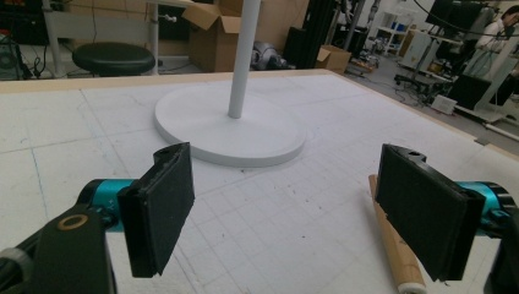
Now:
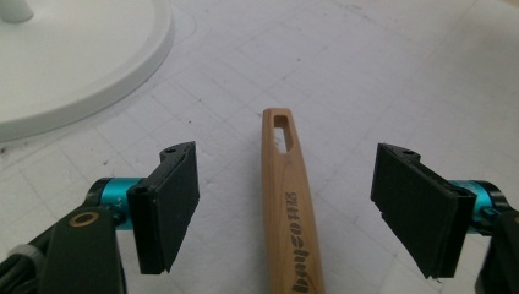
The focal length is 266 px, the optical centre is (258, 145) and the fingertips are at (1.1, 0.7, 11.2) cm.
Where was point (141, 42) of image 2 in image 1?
[294, 137]
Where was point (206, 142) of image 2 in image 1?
[335, 188]
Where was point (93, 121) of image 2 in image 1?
[278, 167]
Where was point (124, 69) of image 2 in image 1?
[291, 147]
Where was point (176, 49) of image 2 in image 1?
[308, 144]
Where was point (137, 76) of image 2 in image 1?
[295, 152]
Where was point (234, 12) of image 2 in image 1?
[333, 131]
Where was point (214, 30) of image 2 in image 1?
[324, 138]
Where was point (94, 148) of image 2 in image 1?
[282, 179]
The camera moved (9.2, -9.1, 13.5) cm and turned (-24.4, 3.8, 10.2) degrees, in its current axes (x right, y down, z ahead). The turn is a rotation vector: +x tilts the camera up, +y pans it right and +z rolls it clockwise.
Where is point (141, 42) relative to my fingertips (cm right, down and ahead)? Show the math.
Match in image 1: (294, 137)
Lens distortion: small
With the camera's turn undone = (294, 137) rotated by (24.4, -3.8, -10.2) degrees = (266, 10)
Shift in x = 266 - 141 = 125 px
Pixels from centre = 266 - 258 = 8 px
Depth = (focal length * move right - pixels from centre * move ahead) / shift = (266 * 9.2 - 8 * 13.5) / 125 = (2447.2 - 108) / 125 = 2339.2 / 125 = 18.7 cm
Right of the camera = (x - centre x) * depth / focal length = (141 - 258) * 18.7 / 266 = -8.2 cm
Down from the camera = (y - centre y) * depth / focal length = (42 - 145) * 18.7 / 266 = -7.2 cm
From the fingertips = (right, down, depth) - fingertips = (-8.2, -7.2, 18.7) - (1.1, 0.7, 11.2) = (-9.3, -7.9, 7.5) cm
If I closed now, would that point be between the fingertips? no
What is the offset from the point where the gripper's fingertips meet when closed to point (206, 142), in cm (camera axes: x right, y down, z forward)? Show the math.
Match in image 1: (335, 188)
Lens distortion: small
With the camera's turn undone = (335, 188) rotated by (24.4, -3.8, -10.2) degrees = (314, 60)
Shift in x = 314 - 206 = 108 px
Pixels from centre = 314 - 258 = 56 px
Depth = (focal length * move right - pixels from centre * move ahead) / shift = (266 * 9.2 - 56 * 13.5) / 108 = (2447.2 - 756) / 108 = 1691.2 / 108 = 15.7 cm
Right of the camera = (x - centre x) * depth / focal length = (206 - 258) * 15.7 / 266 = -3.1 cm
Down from the camera = (y - centre y) * depth / focal length = (142 - 145) * 15.7 / 266 = -0.2 cm
From the fingertips = (right, down, depth) - fingertips = (-3.1, -0.2, 15.7) - (1.1, 0.7, 11.2) = (-4.2, -0.9, 4.5) cm
If I closed now, would that point be between the fingertips? no
